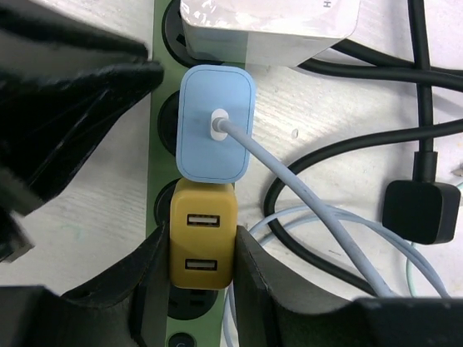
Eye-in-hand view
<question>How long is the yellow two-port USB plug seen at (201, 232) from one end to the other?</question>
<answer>4 centimetres</answer>
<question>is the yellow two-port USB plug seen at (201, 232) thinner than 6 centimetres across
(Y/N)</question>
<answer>Y</answer>
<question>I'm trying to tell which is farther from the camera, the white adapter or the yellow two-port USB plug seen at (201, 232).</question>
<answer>the yellow two-port USB plug</answer>
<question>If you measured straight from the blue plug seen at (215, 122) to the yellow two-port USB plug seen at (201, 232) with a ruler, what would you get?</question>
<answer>4 centimetres</answer>
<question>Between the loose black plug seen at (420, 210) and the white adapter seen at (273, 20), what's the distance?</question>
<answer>14 centimetres</answer>
